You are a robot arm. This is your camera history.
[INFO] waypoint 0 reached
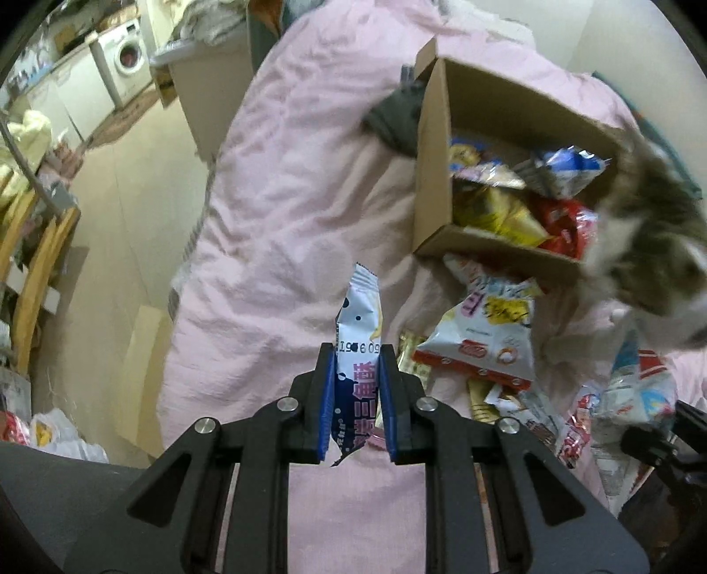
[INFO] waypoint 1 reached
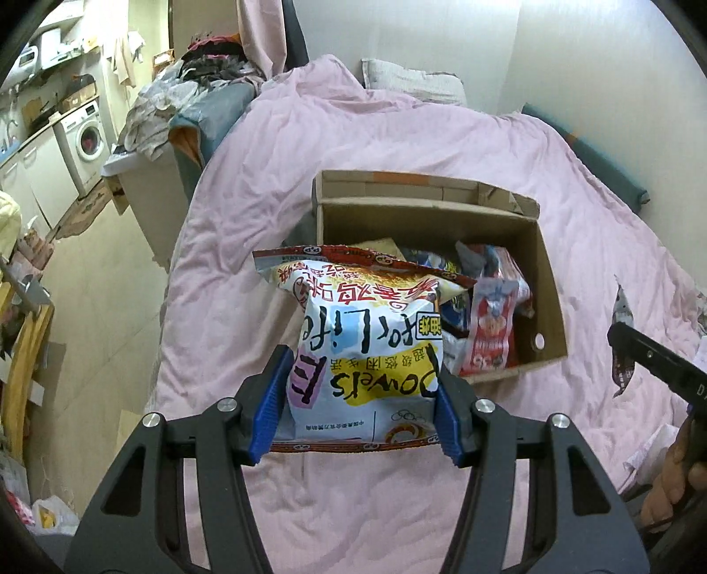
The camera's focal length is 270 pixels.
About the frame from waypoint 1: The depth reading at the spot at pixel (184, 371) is 0.278 m.
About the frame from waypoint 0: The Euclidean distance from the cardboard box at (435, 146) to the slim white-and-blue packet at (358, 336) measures 0.176 m.
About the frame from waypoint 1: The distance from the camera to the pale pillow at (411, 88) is 1.165 m.
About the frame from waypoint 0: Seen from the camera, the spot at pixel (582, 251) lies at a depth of 0.220 m.
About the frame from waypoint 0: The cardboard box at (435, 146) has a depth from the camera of 0.201 m.
